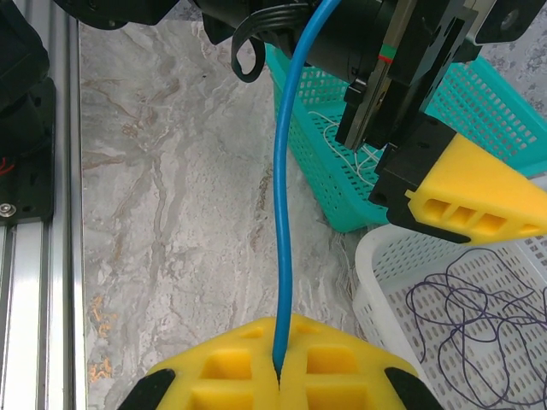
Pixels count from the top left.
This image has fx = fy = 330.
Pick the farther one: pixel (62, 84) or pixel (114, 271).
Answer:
Pixel (62, 84).
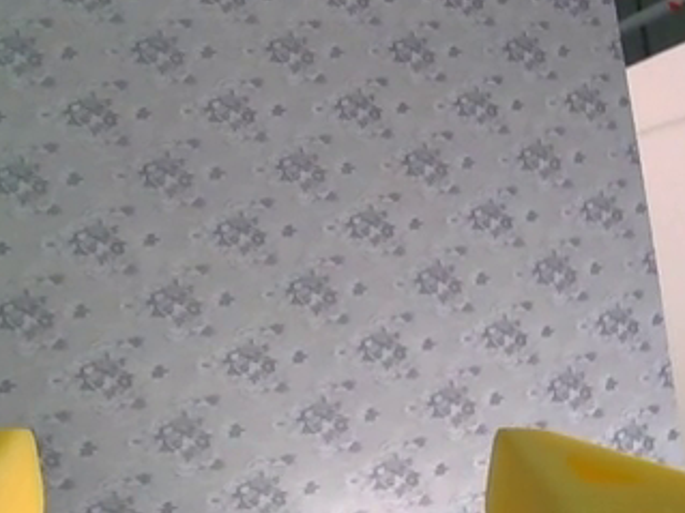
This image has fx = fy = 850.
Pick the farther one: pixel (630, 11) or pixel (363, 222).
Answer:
Pixel (630, 11).
